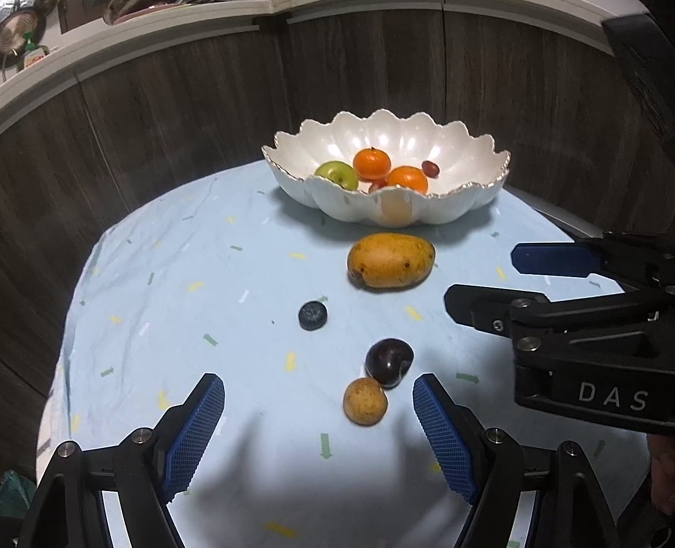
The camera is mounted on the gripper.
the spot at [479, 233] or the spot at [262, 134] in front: the spot at [479, 233]
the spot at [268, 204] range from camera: 34.5 cm
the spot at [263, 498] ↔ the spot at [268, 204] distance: 31.0 cm
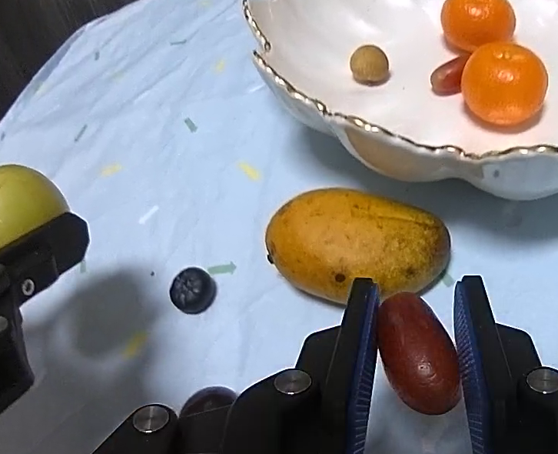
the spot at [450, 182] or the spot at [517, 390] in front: the spot at [517, 390]
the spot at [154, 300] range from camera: 22.8 cm
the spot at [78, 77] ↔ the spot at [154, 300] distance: 26.0 cm
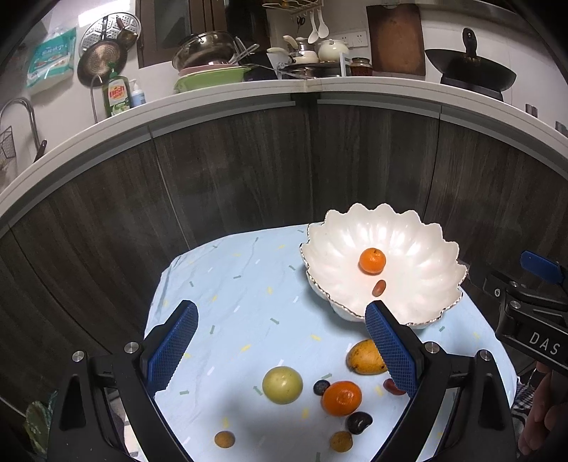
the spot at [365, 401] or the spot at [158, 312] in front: the spot at [365, 401]
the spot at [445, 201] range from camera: 38.9 cm
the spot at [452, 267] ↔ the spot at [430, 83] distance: 35.0 cm
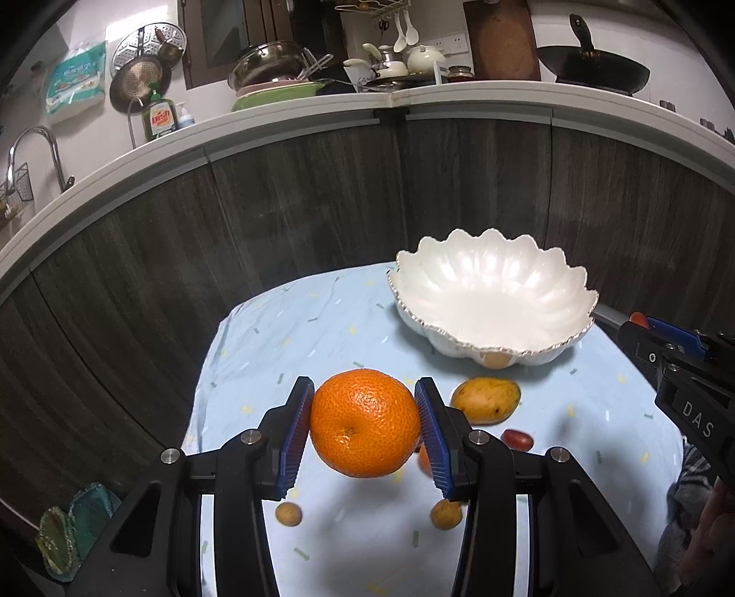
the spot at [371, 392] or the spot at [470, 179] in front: the spot at [371, 392]
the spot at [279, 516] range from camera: 18.5 cm
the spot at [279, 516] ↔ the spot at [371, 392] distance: 18.2 cm
